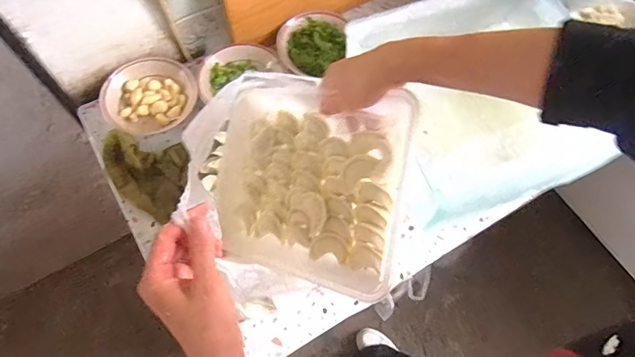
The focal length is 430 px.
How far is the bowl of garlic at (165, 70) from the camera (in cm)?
80.5
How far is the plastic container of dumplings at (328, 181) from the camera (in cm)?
55.6
